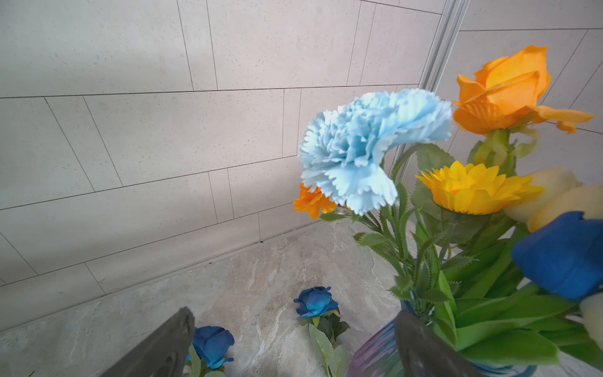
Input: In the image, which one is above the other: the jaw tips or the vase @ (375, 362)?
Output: The jaw tips appear above the vase @ (375, 362) in the image.
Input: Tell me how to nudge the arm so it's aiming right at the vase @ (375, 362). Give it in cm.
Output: Just 9.7 centimeters right and 19.4 centimeters down.
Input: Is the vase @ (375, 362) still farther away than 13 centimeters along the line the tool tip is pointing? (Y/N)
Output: N
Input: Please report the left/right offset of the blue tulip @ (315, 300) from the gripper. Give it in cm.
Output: Just about 3.3 centimeters right.
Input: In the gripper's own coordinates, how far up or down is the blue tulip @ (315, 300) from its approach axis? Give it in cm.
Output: The gripper should go 21.9 centimeters down.
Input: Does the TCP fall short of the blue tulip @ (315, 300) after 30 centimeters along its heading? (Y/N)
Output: N
